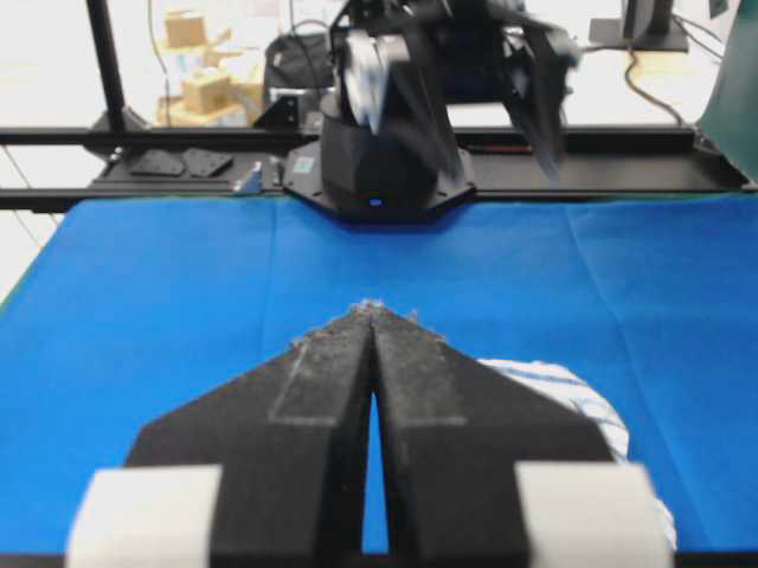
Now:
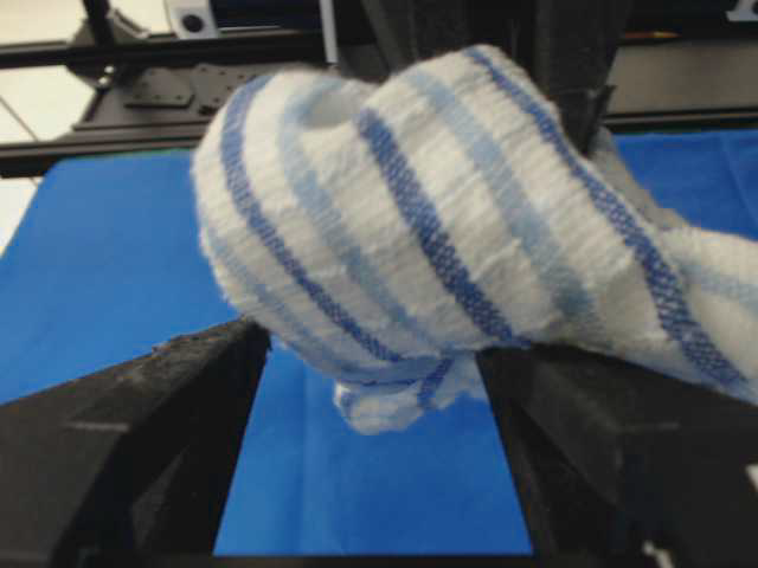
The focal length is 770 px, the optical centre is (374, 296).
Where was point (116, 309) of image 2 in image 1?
[125, 289]
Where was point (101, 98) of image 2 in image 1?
[111, 168]
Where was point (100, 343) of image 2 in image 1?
[112, 308]
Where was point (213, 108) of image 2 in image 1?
[200, 176]
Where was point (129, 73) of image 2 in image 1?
[134, 153]
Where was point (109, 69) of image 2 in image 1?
[119, 149]
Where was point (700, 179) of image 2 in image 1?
[547, 230]
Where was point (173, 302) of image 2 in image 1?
[168, 286]
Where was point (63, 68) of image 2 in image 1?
[81, 146]
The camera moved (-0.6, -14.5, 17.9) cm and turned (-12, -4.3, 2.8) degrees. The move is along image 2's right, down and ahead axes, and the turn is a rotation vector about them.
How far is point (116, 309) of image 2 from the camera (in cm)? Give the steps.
Same point in image 1: (125, 289)
Lens distortion: small
With the camera's turn undone = (125, 289) rotated by (12, 4.3, -2.8) degrees = (179, 138)
Shift in y = 138 - 309 = -171 px
Pixels from centre = 138 - 296 = -158 px
Depth = (focal length * move down - pixels from centre * move ahead) / shift = (770 * (-14.5) - (-158) * 17.9) / (-171) = (-11165 - (-2828.2)) / (-171) = -8336.8 / (-171) = 48.8 cm
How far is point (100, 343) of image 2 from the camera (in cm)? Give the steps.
Same point in image 1: (112, 308)
Lens distortion: small
With the camera's turn undone = (112, 308) rotated by (12, 4.3, -2.8) degrees = (168, 158)
Shift in y = 158 - 343 = -185 px
Pixels from centre = 158 - 296 = -138 px
Depth = (focal length * move down - pixels from centre * move ahead) / shift = (770 * (-14.5) - (-138) * 17.9) / (-185) = (-11165 - (-2470.2)) / (-185) = -8694.8 / (-185) = 47.0 cm
